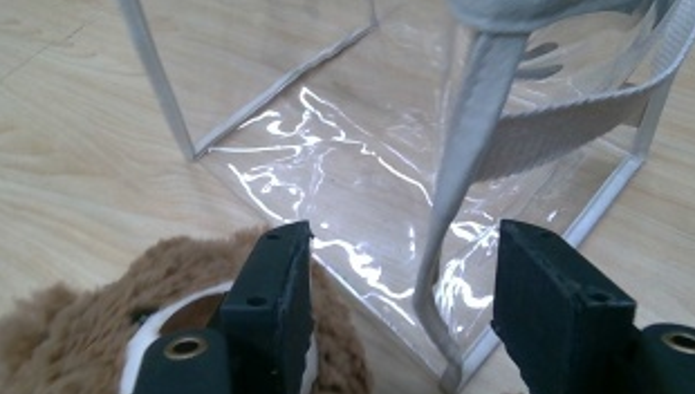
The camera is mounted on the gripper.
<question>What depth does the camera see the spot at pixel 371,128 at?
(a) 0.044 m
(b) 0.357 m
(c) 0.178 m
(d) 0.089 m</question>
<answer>b</answer>
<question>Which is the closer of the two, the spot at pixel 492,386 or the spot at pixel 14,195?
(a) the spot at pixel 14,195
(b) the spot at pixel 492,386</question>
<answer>b</answer>
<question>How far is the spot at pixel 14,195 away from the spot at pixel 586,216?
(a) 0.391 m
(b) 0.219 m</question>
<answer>a</answer>
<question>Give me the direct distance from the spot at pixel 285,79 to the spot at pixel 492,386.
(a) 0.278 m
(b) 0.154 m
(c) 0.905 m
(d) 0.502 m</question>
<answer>a</answer>
